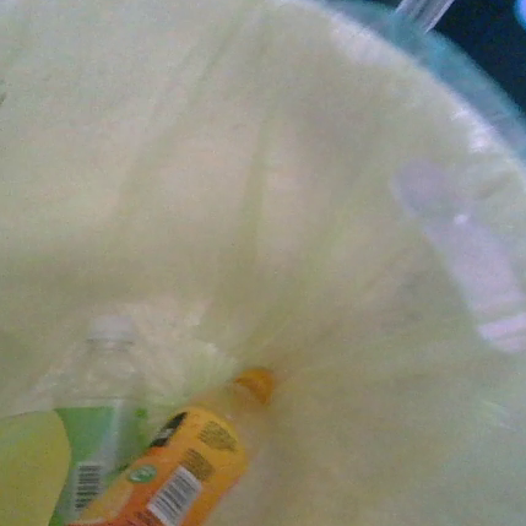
Looking at a see-through print of this image from the printed side, is the liner at column 332, row 276 to the right or left of the orange bottle at column 167, row 491? Right.
Which of the orange bottle at column 167, row 491 or the green-label bottle at column 98, row 392 survives longer if the picture is cropped upward from its bottom? The green-label bottle.
If you walked around to the far side and faced the camera, would the orange bottle at column 167, row 491 be on your right or left relative to the liner at column 332, row 276? Right.
If you spun the picture half a turn, which of the liner at column 332, row 276 or the green-label bottle at column 98, row 392 would sit higher in the frame? The green-label bottle.
If I flick the green-label bottle at column 98, row 392 sideways toward whichever left-or-right border of the image is closest, does it go left or right? Left.
Reading the image from its top edge downward, does the liner at column 332, row 276 come after the orange bottle at column 167, row 491? No.
